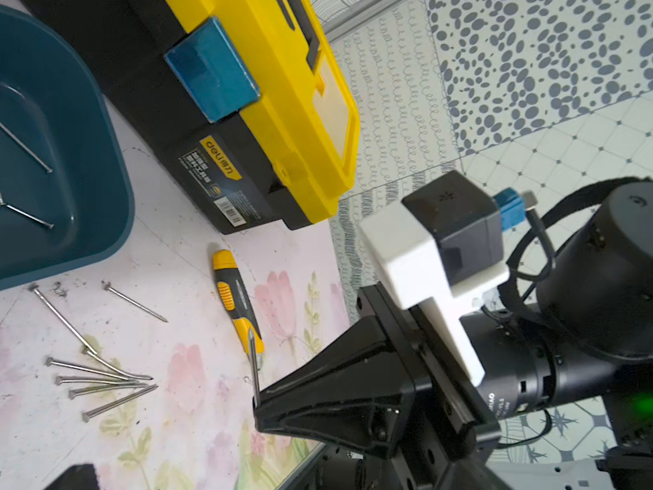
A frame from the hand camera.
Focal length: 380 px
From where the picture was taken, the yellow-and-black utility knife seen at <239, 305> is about 44.6 cm away.
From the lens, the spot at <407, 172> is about 81.7 cm away.
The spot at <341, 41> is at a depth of 87.9 cm.
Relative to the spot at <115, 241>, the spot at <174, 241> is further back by 13.7 cm.
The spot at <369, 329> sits 20.9 cm from the camera.
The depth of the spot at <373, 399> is 18.6 cm.
